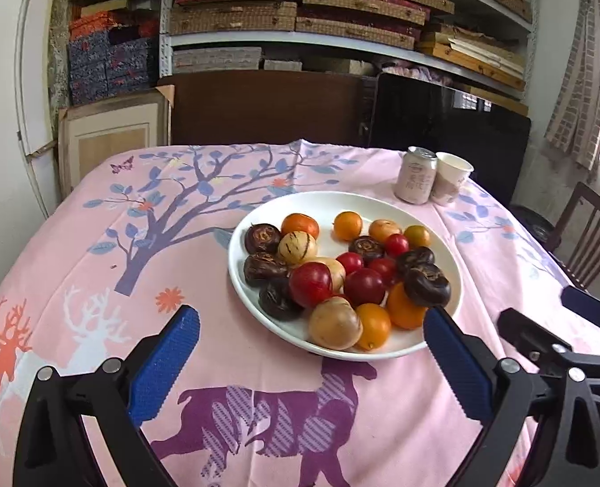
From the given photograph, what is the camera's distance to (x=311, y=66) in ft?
3.531

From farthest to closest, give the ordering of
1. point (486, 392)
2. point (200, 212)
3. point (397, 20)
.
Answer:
point (397, 20) > point (200, 212) > point (486, 392)

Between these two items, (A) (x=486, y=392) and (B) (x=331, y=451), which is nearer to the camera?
(A) (x=486, y=392)

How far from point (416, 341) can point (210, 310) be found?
7.67 inches

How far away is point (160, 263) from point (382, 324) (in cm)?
25.0

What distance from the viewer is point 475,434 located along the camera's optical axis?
15.6 cm

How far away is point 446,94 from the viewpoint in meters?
0.952

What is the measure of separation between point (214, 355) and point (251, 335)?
0.130 ft

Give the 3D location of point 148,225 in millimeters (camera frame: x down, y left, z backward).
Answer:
(-24, 216, -348)

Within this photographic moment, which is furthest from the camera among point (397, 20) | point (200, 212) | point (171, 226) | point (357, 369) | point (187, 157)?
point (397, 20)

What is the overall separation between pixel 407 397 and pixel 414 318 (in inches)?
2.83

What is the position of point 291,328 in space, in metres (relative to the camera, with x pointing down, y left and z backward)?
(0.073, 0.007, -0.229)

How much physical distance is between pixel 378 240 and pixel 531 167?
61.11 inches

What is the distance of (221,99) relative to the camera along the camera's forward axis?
1004mm

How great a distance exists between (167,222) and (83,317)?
0.182m

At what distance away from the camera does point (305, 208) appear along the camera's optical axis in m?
0.370

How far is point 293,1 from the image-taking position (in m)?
0.808

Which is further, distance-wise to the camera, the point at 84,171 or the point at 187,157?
the point at 84,171

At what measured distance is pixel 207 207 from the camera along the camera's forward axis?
0.391 metres

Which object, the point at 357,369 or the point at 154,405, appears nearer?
the point at 154,405

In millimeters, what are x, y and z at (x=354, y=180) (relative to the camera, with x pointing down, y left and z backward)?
(-117, -101, -495)

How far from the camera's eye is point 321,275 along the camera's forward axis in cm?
22.0

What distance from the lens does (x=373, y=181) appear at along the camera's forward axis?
503 mm
